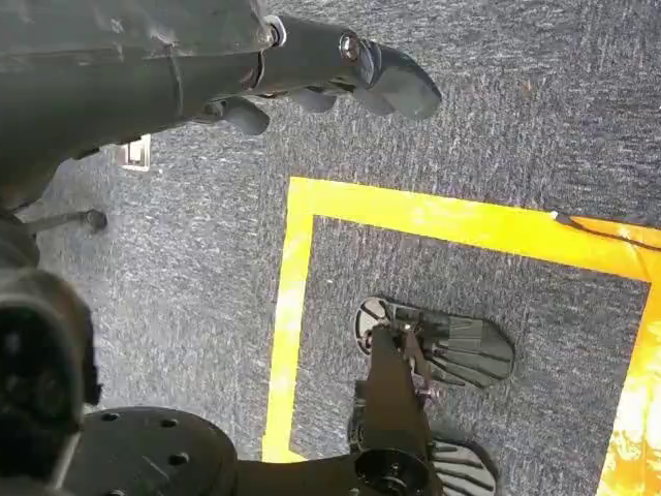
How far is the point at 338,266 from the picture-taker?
2.418 feet

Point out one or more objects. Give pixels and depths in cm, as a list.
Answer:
- carpet (527, 134): 55.9 cm

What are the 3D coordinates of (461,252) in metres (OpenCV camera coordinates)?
(0.178, 0.006, 0.615)

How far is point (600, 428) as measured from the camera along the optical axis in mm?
541

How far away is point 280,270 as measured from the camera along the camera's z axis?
81.6 centimetres

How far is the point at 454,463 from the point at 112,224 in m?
0.95

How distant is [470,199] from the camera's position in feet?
1.98

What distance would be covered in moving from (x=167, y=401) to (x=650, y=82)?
42.96 inches

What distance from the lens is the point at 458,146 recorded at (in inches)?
23.89

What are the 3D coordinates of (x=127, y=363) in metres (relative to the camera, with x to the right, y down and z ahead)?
(-0.529, 0.300, 1.152)

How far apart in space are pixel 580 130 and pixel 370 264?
1.087 feet

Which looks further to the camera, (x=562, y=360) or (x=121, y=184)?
(x=121, y=184)

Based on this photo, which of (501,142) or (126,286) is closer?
(501,142)

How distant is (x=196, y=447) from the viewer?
0.678 feet

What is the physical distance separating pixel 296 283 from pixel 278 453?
349 millimetres

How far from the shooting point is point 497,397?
0.60 m

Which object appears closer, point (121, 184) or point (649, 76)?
point (649, 76)

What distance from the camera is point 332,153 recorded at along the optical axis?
0.72 m
